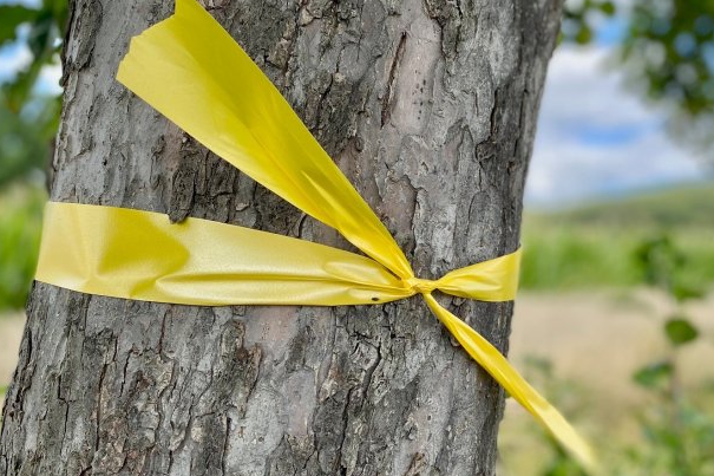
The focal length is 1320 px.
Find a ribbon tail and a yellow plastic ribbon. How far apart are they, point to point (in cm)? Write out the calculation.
Ribbon tail: pixel (515, 386), depth ≈ 68.9 cm
Yellow plastic ribbon: pixel (243, 254), depth ≈ 63.5 cm
Gap in the image plane ≈ 14.9 cm
Depth gap = 68.9 - 63.5 = 5.4 cm
Total distance = √(gap in the image plane² + depth gap²) = √(14.9² + 5.4²) = 15.8 cm
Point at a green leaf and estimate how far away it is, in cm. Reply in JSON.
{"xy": [0, 25], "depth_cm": 93.1}
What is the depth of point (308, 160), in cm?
63.1
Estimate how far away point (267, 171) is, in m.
0.633
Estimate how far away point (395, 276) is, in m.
0.648
